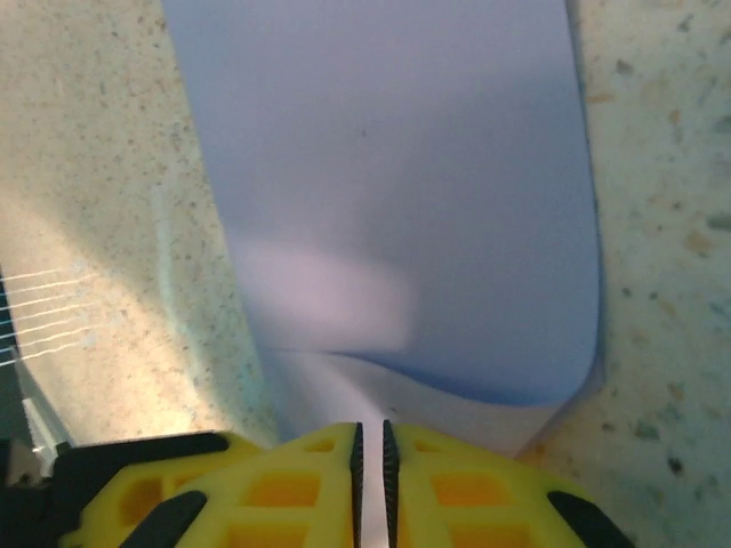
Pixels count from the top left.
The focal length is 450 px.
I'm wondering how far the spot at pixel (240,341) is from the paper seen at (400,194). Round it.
8 centimeters
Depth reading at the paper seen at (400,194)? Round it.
9 centimeters
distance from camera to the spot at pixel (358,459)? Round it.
8 centimeters
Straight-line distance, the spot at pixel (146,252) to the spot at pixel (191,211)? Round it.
5 centimeters
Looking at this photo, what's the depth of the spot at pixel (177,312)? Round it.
18 centimeters
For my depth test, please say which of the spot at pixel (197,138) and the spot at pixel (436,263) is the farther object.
The spot at pixel (197,138)
